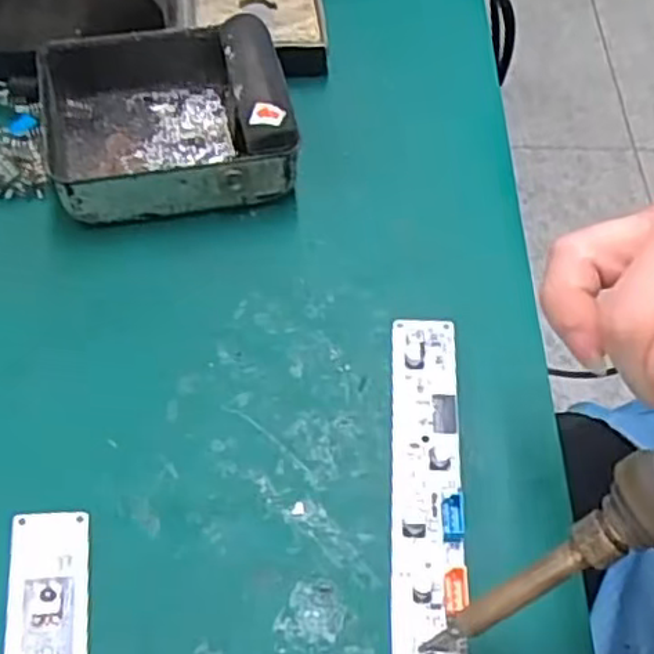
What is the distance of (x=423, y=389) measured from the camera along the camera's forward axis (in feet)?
0.92

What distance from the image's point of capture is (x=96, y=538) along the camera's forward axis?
0.25 m

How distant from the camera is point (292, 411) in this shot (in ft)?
0.93

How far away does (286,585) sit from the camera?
0.821 ft

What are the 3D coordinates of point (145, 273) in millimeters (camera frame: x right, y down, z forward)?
(-68, -20, 314)

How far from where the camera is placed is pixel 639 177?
1.37 meters

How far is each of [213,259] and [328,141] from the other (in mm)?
79

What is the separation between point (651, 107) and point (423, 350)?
137.1cm

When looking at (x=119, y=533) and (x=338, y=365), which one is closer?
(x=119, y=533)

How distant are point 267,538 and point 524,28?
149.1cm

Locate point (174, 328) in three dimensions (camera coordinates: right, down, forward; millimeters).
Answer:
(-54, 1, 301)

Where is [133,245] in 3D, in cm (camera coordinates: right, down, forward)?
(-7.4, -3.1, 32.0)

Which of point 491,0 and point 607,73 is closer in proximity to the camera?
point 491,0

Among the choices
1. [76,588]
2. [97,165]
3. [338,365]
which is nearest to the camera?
[76,588]

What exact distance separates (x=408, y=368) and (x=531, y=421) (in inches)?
1.82

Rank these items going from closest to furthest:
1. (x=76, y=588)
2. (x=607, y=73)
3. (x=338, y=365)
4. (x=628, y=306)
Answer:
1. (x=628, y=306)
2. (x=76, y=588)
3. (x=338, y=365)
4. (x=607, y=73)

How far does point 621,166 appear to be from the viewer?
1388 millimetres

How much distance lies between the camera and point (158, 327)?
0.987 ft

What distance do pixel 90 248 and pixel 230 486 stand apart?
112 mm

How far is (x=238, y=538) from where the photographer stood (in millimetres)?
257

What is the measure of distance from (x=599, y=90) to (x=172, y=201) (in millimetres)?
1360

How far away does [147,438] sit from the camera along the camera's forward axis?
0.906 feet

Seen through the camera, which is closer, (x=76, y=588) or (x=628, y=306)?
(x=628, y=306)
